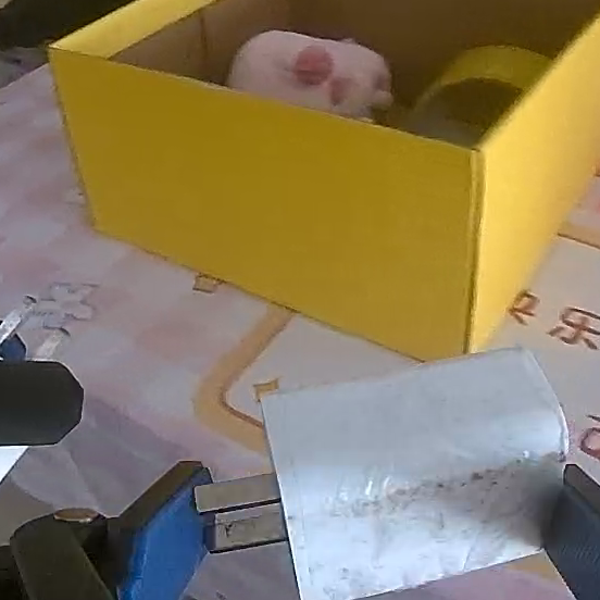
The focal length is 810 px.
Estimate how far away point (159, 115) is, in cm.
36.1
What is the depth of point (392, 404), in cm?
12.3
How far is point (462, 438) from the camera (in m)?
0.118
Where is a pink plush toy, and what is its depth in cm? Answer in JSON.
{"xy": [310, 72], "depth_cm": 44.9}
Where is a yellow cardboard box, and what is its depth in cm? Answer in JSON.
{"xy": [315, 205], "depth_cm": 34.4}
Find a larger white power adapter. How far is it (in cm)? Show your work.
Location: (419, 472)
Opposite edges: (281, 504), (569, 447)
Size in pixels = sqrt((569 - 281)**2 + (504 - 447)**2) = 294 px
Real size ~ 4.4 cm
Depth = focal length * real size / size in pixels = 810 * 4.4 / 294 = 12.1 cm
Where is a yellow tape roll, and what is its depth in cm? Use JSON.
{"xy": [489, 80], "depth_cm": 41.9}
